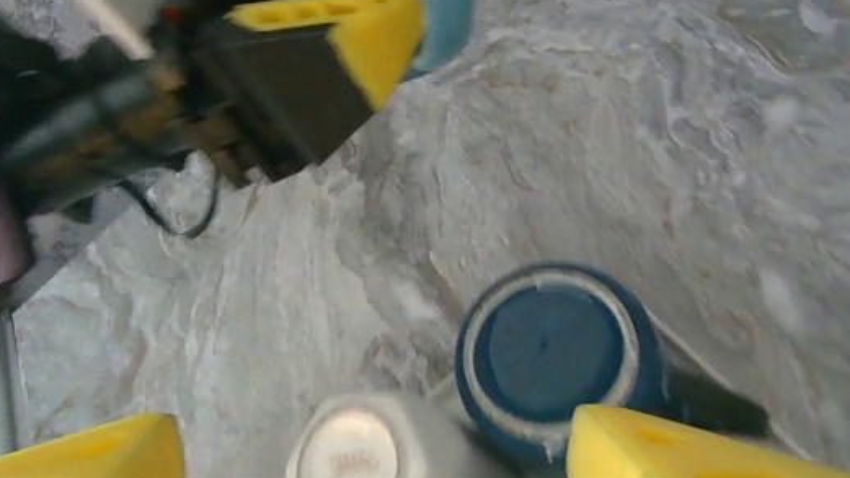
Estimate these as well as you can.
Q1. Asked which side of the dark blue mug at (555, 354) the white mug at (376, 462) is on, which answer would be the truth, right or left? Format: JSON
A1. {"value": "left"}

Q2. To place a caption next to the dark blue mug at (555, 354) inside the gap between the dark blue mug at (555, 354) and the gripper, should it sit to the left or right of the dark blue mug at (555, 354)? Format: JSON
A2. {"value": "left"}

